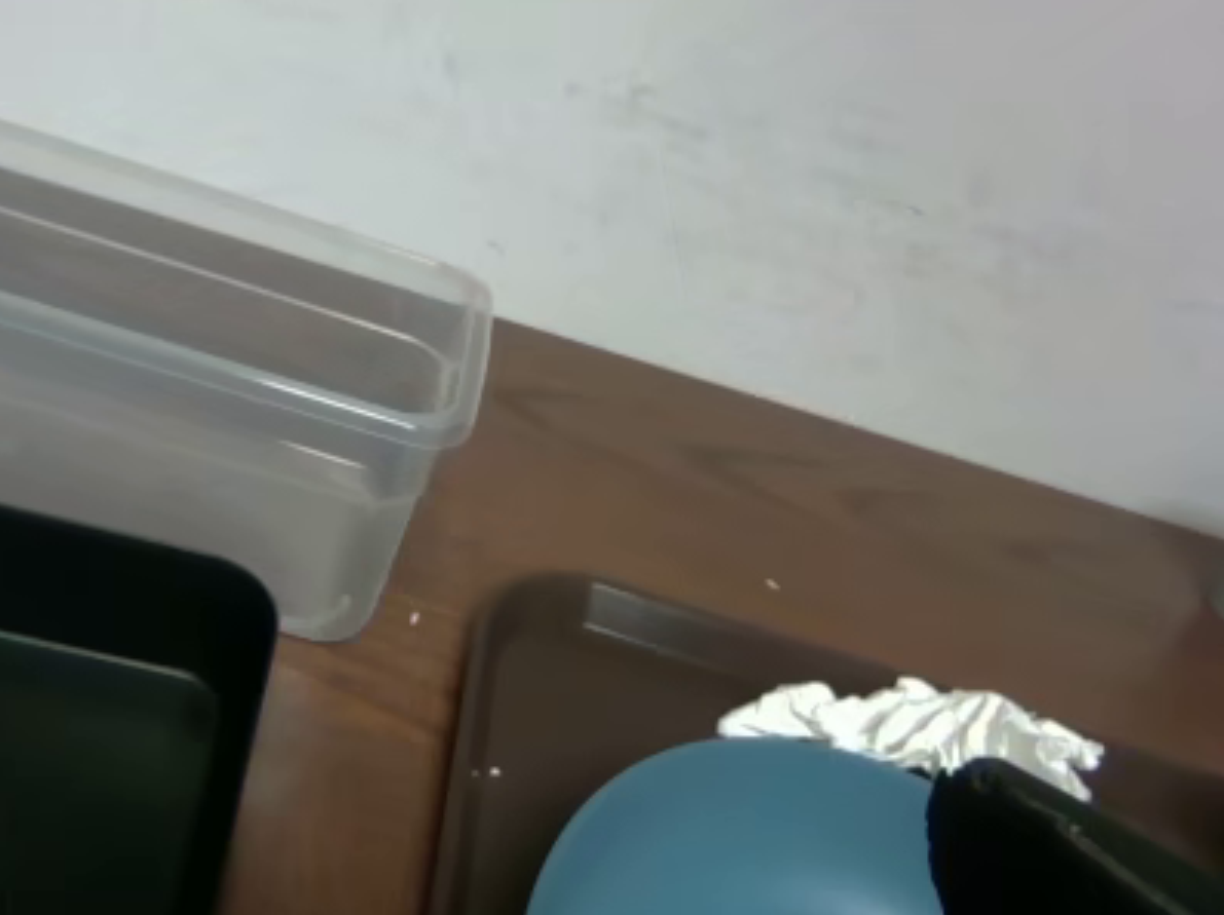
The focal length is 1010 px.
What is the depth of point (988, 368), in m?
0.63
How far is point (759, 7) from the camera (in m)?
0.53
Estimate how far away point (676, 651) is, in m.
0.39
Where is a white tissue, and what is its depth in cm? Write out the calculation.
Pixel: (923, 725)
Edges: (762, 696), (1098, 758)
Apparent size = √((1098 - 762)² + (758 - 696)²) = 342 px
Physical size ≈ 11.8 cm
Depth = focal length · physical size / apparent size = 1010 · 11.8 / 342 = 34.8 cm
